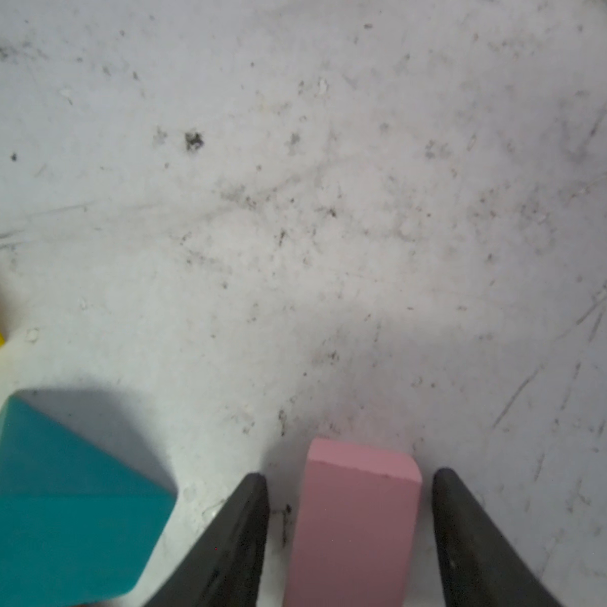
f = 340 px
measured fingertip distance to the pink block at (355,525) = 1 centimetre
